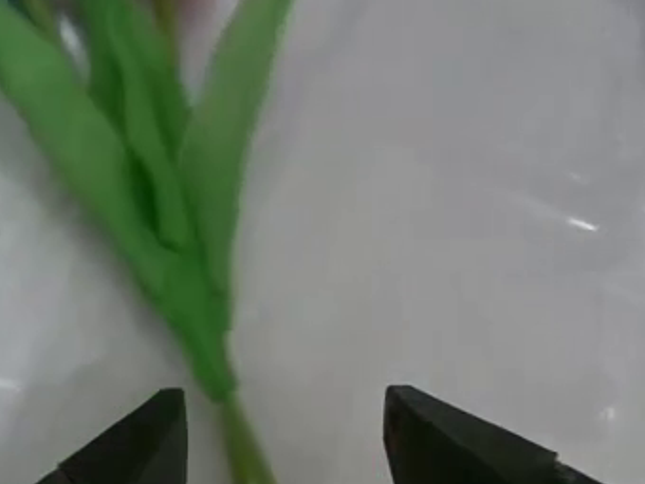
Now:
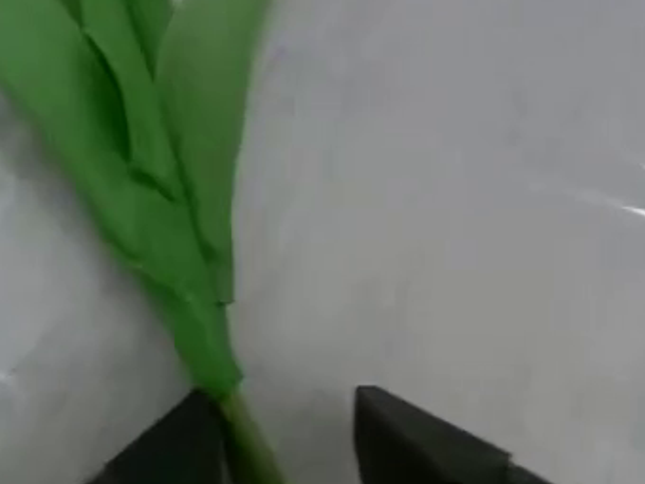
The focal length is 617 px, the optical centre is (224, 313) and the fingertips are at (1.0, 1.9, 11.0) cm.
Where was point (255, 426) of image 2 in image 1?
[251, 430]
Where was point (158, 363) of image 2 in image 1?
[165, 378]
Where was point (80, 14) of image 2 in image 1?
[124, 129]
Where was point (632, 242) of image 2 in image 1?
[568, 251]
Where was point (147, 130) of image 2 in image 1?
[172, 210]
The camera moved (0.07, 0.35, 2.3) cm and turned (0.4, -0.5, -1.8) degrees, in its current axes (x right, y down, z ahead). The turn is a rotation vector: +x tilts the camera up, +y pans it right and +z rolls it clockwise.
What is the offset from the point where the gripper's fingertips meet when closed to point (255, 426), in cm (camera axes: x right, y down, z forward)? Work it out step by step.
In image 1: (251, 430)
Lens distortion: small
Without the rotation = (251, 430) rotated by (-0.4, 0.5, 1.8) degrees = (253, 435)
Shift in y = 435 - 426 = 9 px, too small to triangulate
Depth: about 10.1 cm
Right of the camera = (x - centre x) * depth / focal length = (255 - 224) * 10.1 / 617 = 0.5 cm
Down from the camera = (y - centre y) * depth / focal length = (426 - 313) * 10.1 / 617 = 1.8 cm
Offset = (right, down, depth) - fingertips = (0.5, 1.8, 10.1) - (1.0, 1.9, 11.0) = (-0.5, -0.1, -0.9) cm
Between the fingers? yes
